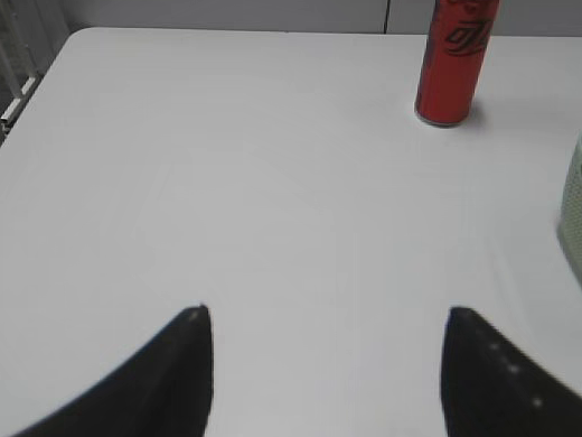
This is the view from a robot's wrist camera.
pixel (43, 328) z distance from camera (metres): 0.41
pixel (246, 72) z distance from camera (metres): 0.64
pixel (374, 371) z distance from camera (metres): 0.38
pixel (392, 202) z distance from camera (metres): 0.50
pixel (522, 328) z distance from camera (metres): 0.41
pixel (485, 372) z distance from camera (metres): 0.09
